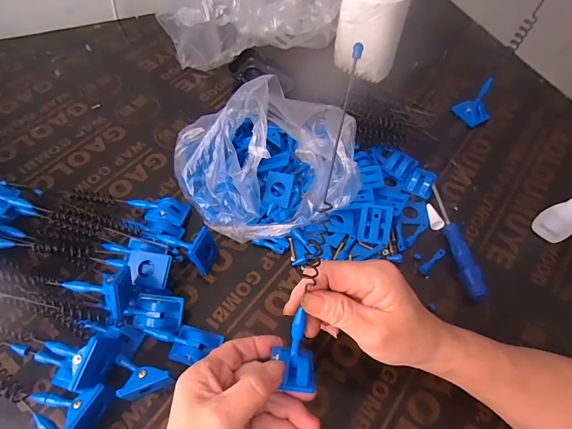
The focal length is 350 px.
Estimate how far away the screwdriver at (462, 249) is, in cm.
38.7
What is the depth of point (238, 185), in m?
0.325
